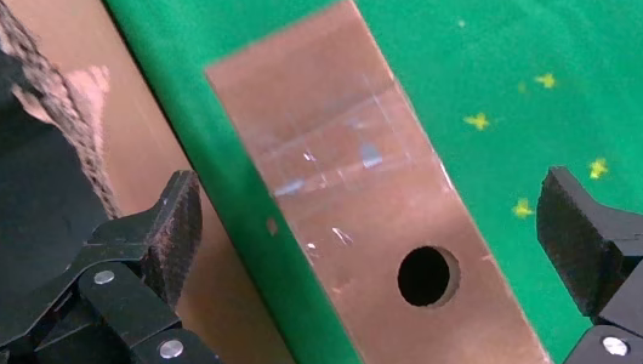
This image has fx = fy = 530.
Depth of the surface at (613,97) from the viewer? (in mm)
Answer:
Close to 409 millimeters.
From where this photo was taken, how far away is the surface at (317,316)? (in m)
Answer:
Maybe 0.41 meters.
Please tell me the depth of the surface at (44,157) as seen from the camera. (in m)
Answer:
The depth is 0.42 meters.
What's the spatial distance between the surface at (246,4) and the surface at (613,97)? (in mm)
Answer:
They're about 295 millimeters apart.
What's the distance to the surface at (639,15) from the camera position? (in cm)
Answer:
Approximately 40 centimeters.
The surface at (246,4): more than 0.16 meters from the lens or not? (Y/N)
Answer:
Y
